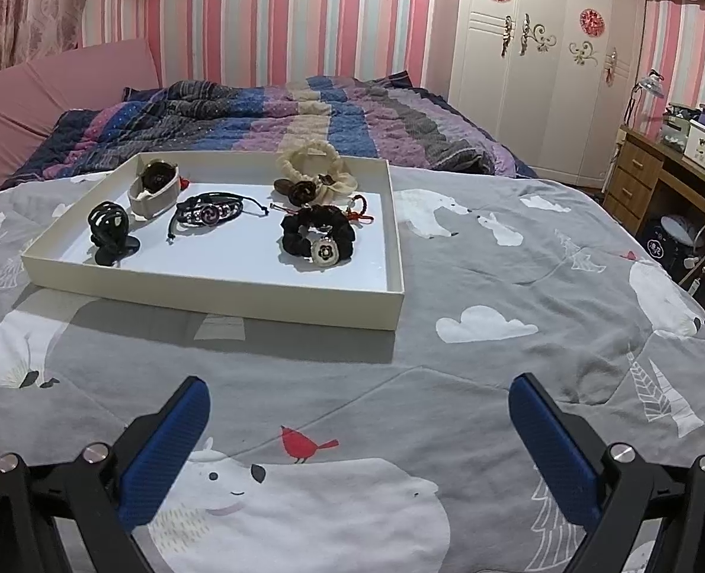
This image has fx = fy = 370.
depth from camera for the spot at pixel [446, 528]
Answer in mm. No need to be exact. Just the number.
146
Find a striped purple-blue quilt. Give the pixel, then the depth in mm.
[326, 117], 1499 mm
